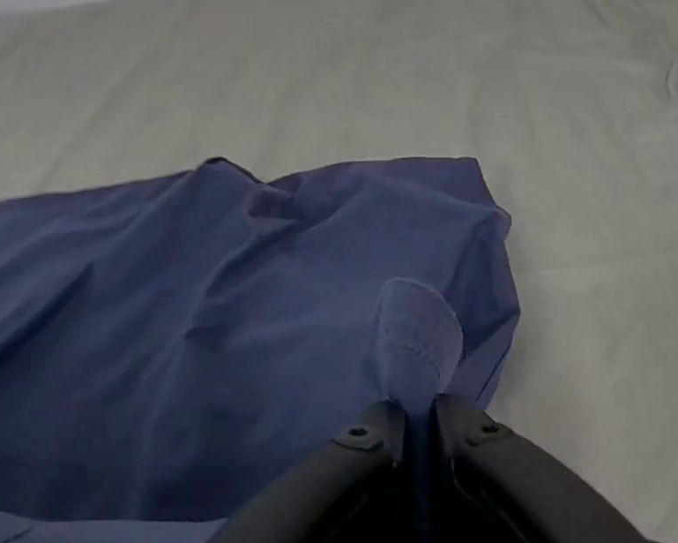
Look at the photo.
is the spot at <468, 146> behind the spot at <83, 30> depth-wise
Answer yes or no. no
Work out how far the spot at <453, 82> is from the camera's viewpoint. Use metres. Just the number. 0.443
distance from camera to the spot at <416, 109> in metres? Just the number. 0.423
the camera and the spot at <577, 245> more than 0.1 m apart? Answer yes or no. yes
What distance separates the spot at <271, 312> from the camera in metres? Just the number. 0.284
